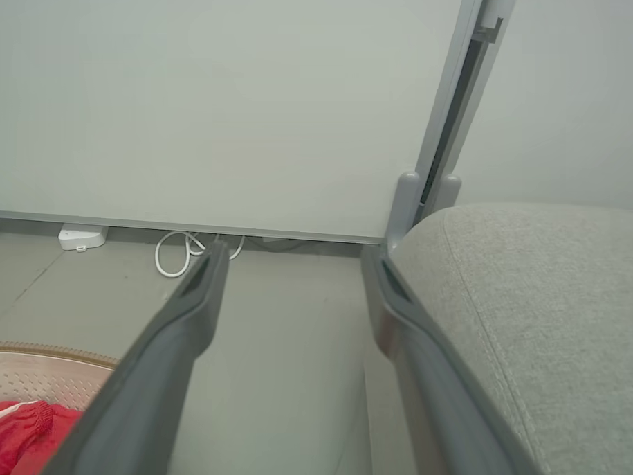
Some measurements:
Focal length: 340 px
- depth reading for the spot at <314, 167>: 649 mm
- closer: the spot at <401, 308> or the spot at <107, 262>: the spot at <401, 308>
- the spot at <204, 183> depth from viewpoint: 670 mm
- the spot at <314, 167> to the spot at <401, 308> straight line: 589 mm
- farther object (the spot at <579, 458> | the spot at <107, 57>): the spot at <107, 57>
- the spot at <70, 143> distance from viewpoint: 616 mm
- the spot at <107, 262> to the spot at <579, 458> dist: 819 mm
